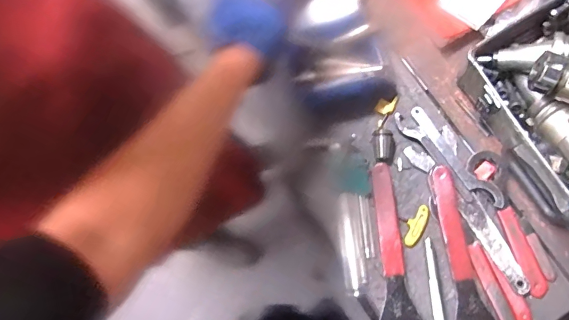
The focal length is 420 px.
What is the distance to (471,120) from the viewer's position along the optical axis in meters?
0.578

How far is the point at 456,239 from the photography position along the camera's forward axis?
1.767ft

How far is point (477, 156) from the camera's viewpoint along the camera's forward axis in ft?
1.822

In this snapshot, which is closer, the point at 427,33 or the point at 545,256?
the point at 545,256

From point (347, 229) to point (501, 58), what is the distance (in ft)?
1.003

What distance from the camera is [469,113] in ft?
1.906

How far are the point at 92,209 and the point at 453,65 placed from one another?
1.659 feet

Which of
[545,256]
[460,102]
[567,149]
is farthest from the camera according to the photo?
[460,102]

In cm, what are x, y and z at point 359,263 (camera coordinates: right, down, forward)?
(10.2, 13.7, 54.9)

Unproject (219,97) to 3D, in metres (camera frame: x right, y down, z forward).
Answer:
(-0.060, -0.060, 0.420)

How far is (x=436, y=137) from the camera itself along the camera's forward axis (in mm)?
575

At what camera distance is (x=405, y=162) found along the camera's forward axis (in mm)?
584

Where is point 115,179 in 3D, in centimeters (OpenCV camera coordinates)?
(-13.4, 1.6, 36.6)

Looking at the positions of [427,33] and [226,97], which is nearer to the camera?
[226,97]

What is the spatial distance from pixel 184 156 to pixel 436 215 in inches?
13.55

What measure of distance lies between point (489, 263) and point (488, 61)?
269mm

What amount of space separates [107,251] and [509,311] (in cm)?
46.5

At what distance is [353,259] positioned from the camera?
553 millimetres

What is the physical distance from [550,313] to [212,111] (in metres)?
0.485

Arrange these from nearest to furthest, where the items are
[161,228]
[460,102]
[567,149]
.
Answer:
[161,228], [567,149], [460,102]

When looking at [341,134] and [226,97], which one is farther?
[341,134]

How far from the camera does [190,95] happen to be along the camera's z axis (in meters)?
0.410

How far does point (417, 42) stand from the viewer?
0.614 meters
